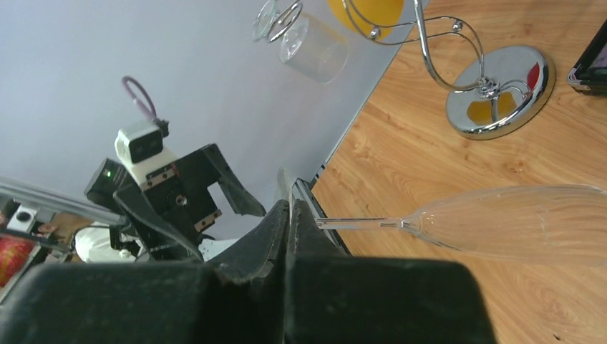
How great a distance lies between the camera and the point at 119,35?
0.637 metres

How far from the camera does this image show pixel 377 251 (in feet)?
1.764

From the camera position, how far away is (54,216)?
0.737 metres

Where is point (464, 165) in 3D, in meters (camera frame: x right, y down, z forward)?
(0.245, -0.008, 0.458)

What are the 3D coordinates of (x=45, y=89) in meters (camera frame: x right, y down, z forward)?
(-0.540, -0.170, 0.643)

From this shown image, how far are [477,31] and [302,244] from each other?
610 mm

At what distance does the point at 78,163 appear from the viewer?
2.380 feet

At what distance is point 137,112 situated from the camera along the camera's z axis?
0.708 m

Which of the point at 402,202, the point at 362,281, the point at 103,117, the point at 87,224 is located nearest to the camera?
the point at 362,281

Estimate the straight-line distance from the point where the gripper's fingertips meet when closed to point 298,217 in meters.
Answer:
0.033

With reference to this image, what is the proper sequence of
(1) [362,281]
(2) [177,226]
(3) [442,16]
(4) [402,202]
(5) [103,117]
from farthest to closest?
(5) [103,117]
(3) [442,16]
(4) [402,202]
(2) [177,226]
(1) [362,281]

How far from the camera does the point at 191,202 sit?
0.400 metres

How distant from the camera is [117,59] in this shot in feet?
2.150

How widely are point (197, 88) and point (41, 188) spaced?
440 mm

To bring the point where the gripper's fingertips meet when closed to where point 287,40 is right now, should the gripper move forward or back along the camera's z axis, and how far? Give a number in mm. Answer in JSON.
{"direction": "forward", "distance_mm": 227}

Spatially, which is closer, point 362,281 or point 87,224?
point 362,281

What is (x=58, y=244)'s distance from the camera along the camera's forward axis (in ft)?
2.467

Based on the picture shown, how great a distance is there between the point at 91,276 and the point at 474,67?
0.573m

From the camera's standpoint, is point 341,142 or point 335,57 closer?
point 335,57

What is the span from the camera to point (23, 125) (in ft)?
2.171

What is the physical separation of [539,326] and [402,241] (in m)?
0.208

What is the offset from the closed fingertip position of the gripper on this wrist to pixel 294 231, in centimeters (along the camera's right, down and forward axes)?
(0.4, 0.2, -4.6)

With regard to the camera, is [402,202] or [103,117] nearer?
[402,202]

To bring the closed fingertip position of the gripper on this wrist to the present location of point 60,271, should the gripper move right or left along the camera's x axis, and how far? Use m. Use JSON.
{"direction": "left", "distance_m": 0.021}

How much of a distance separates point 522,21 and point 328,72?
32.6cm

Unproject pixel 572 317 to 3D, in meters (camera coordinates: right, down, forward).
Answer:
(0.262, 0.142, 0.294)

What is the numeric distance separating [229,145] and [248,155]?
0.060 metres
